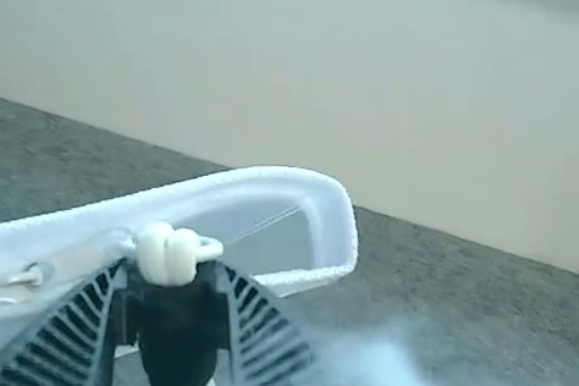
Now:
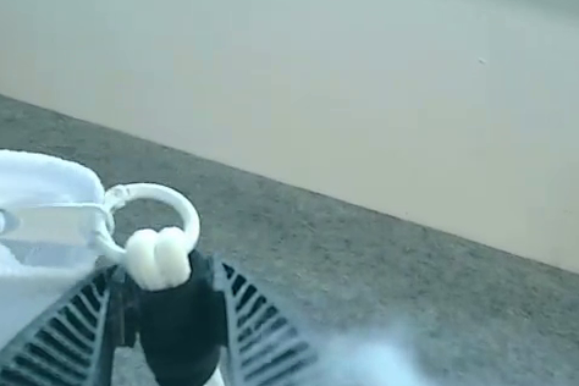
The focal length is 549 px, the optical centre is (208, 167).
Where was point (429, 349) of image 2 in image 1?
[422, 348]
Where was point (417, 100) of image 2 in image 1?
[408, 99]
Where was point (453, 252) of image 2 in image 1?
[445, 249]
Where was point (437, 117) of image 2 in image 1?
[429, 116]
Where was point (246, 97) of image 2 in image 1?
[238, 96]
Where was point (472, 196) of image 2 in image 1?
[463, 193]
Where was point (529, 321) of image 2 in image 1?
[520, 318]
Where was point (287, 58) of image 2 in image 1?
[279, 57]
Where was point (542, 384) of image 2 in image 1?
[534, 380]
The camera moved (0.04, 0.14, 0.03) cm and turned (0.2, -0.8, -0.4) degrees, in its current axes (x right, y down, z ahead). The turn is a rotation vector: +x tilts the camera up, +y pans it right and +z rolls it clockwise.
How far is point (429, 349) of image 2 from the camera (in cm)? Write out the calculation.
Same point in image 1: (422, 348)
Lens distortion: small
With the camera's turn undone = (422, 348) rotated by (-0.2, 0.8, 0.4) degrees = (430, 353)
Disparity in y = 353 - 349 = 4 px, too small to triangulate
Estimated depth ≈ 37.5 cm
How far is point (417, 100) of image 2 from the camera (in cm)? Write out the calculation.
Same point in image 1: (408, 99)
Lens distortion: small
With the camera's turn undone = (408, 99) rotated by (-0.2, 0.8, 0.4) degrees = (417, 102)
Disparity in y = 102 - 100 = 2 px, too small to triangulate
Estimated depth ≈ 48.7 cm
